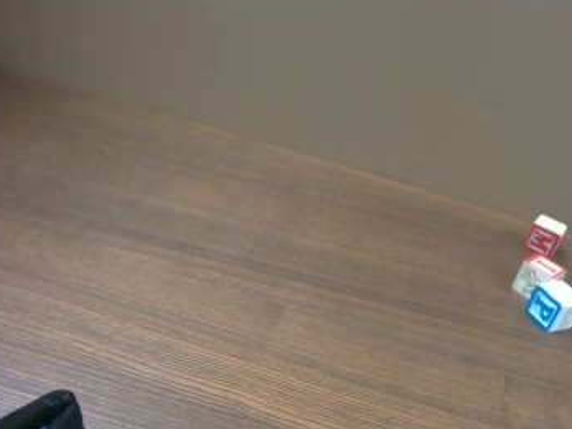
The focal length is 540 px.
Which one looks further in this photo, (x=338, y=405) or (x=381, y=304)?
(x=381, y=304)

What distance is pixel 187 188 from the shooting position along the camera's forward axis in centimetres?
52.4

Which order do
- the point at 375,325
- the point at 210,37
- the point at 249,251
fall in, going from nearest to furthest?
the point at 375,325 → the point at 249,251 → the point at 210,37

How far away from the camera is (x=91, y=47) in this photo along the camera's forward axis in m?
0.668

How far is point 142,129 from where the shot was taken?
2.045 ft

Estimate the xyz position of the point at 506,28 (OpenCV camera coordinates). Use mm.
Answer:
(226, -191, 530)

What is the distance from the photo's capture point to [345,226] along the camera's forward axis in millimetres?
514

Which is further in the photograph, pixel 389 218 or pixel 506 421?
pixel 389 218

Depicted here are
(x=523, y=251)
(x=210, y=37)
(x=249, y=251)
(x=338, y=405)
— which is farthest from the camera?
(x=210, y=37)

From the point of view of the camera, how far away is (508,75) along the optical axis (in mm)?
550

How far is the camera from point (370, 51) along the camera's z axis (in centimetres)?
58.0

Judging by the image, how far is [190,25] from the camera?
2.044ft

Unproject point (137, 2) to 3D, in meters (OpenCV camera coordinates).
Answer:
(-0.164, -0.238, 0.628)

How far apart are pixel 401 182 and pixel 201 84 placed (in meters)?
0.262

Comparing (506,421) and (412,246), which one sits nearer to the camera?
(506,421)

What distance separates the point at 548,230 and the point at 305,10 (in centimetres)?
34.5

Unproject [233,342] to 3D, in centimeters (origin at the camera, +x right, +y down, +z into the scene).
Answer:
(-3.3, 8.3, 35.3)

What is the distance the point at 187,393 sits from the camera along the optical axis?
31.1 cm

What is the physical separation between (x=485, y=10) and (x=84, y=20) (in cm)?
45.2

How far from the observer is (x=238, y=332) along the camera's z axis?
1.190ft

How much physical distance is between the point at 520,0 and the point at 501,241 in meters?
0.245

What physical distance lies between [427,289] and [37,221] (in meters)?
0.315

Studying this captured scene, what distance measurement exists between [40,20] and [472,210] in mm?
554
